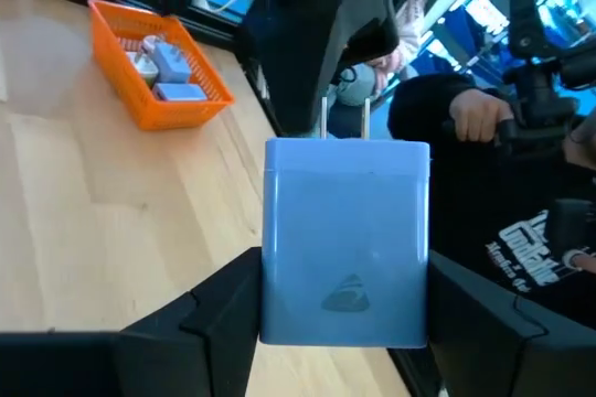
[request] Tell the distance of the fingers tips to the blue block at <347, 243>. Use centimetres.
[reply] About 1.7 cm straight-line.
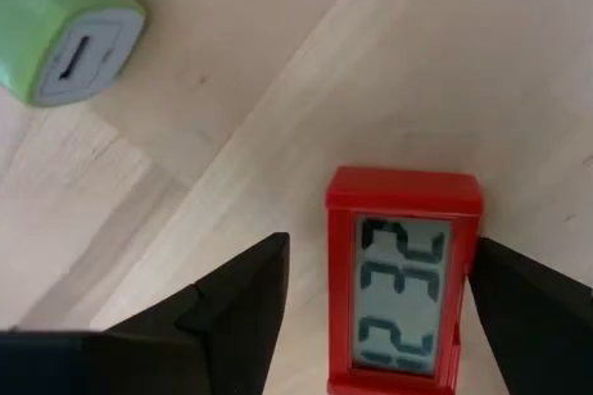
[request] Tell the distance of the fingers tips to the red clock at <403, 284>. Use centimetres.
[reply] About 1.1 cm straight-line.
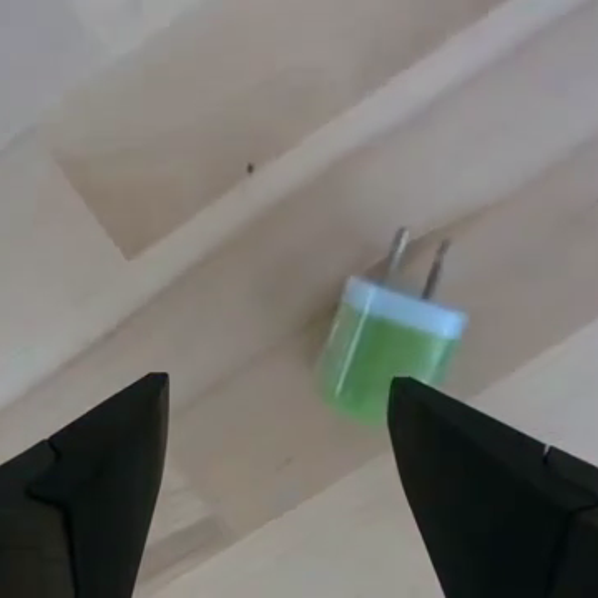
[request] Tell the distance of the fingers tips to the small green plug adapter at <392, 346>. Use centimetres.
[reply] About 5.2 cm straight-line.
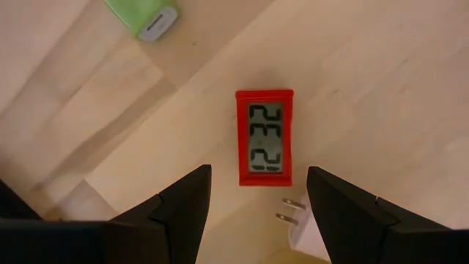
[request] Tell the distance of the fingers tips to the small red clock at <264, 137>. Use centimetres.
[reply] About 4.7 cm straight-line.
